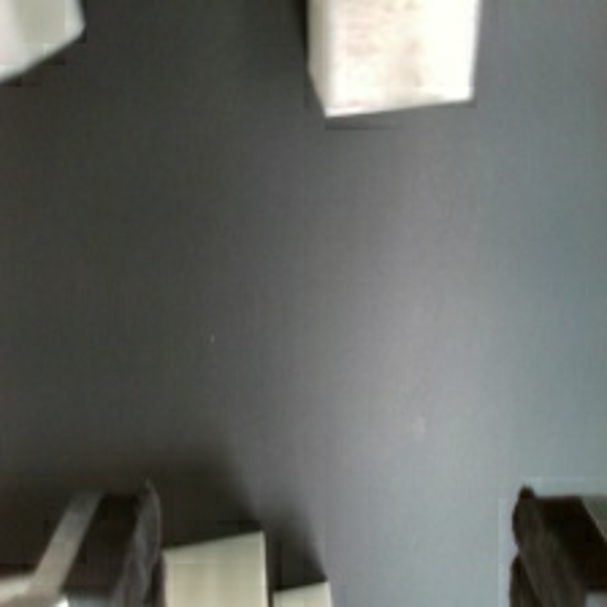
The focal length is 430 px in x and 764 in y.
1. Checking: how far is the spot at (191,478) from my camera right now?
Estimated at 140 mm.
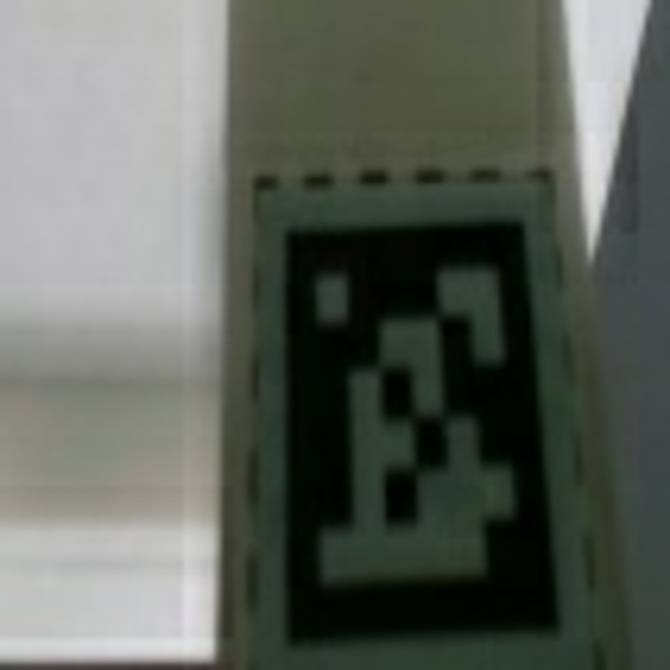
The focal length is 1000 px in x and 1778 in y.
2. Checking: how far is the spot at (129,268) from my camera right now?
Estimated at 222 mm.
